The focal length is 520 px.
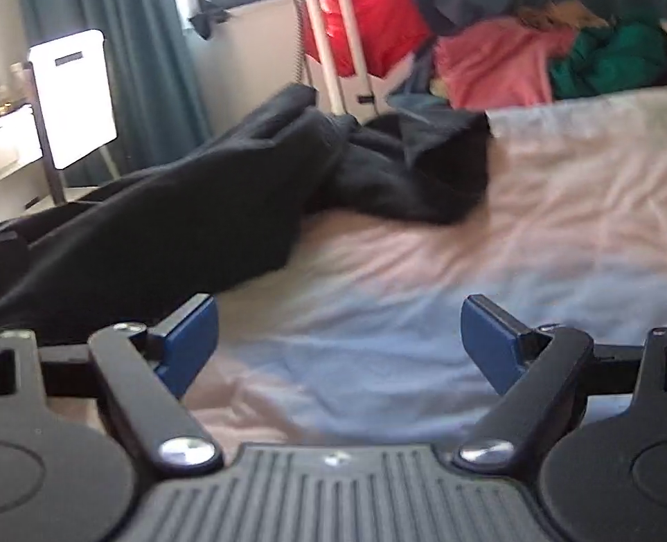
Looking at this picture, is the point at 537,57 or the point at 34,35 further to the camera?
the point at 34,35

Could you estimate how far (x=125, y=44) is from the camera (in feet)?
5.505

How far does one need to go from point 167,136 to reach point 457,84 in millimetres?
1108

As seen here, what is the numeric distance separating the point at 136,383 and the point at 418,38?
137.4cm

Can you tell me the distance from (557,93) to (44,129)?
1.370 meters

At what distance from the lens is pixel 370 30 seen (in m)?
1.292

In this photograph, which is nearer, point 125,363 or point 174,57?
point 125,363

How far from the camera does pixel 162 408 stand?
71 mm

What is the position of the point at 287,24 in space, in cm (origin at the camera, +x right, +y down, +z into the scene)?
(-16.9, -86.8, 167.9)

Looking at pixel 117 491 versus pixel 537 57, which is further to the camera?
pixel 537 57

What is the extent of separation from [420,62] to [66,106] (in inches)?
39.73

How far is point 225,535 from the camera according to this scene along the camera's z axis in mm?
49

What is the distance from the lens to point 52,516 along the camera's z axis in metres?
0.046

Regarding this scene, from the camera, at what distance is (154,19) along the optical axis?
164.2 cm

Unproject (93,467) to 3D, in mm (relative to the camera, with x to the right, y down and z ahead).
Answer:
(-29, 25, 55)

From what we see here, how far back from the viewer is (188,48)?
1.711 metres

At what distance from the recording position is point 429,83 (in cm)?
146.4

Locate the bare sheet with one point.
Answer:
[573,202]
